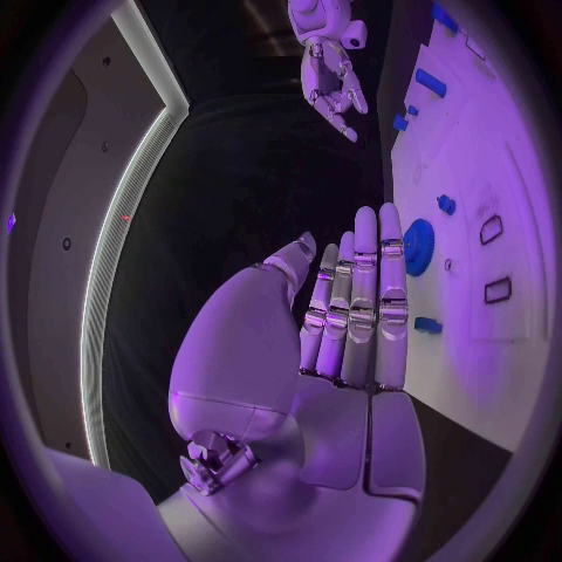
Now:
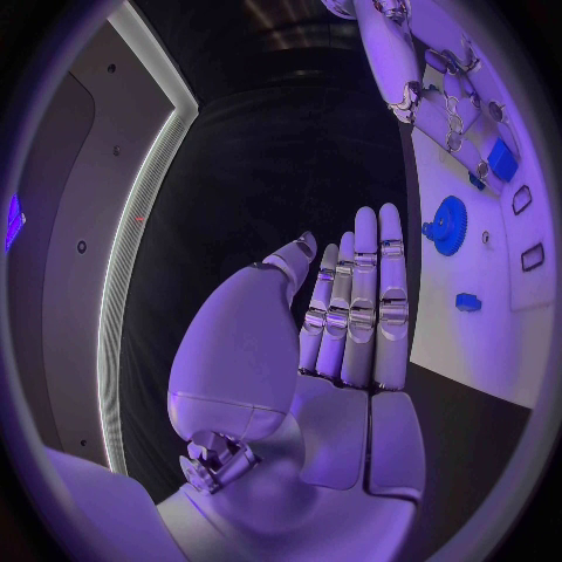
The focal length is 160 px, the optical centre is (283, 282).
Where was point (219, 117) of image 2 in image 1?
[209, 119]
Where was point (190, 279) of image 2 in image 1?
[174, 281]
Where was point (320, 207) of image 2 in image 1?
[302, 216]
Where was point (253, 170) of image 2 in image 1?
[239, 175]
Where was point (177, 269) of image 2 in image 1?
[161, 271]
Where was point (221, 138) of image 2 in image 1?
[210, 141]
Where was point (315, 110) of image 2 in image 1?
[303, 119]
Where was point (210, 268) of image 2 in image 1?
[193, 271]
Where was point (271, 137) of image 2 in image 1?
[258, 143]
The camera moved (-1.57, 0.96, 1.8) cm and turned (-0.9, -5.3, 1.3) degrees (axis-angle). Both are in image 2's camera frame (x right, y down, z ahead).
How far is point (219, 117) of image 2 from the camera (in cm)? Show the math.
Match in image 1: (209, 119)
Lens distortion: too large to triangulate
Estimated depth ≈ 92.3 cm
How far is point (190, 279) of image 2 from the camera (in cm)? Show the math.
Match in image 1: (174, 281)
Lens distortion: too large to triangulate
Estimated depth ≈ 75.5 cm
